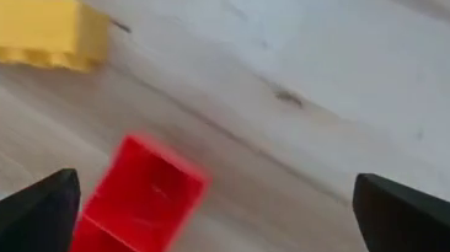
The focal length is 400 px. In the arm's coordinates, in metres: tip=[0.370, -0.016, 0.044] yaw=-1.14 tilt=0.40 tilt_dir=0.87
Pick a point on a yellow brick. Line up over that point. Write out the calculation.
Yellow brick: at (37, 30)
Spot straight below the gripper: (231, 164)
Offset right in the image ≈ -0.067 m
Offset up in the image ≈ 0.051 m
Image right, in the arm's axes = (cos(yaw), sin(yaw)) = (cos(-1.14), sin(-1.14)) = (0.418, -0.909)
Image up, in the arm's axes = (-sin(yaw), cos(yaw)) = (0.909, 0.418)
Move = offset right · image right + offset up · image up = -0.067 · (0.418, -0.909) + 0.051 · (0.909, 0.418) = (0.018, 0.082) m
Target = tip + move = (0.370, -0.016) + (0.018, 0.082) = (0.388, 0.066) m
Distance to move = √(0.018² + 0.082²) = 0.084 m
Already lined up (within 0.02 m)? 0.084 ≥ 0.02, so no
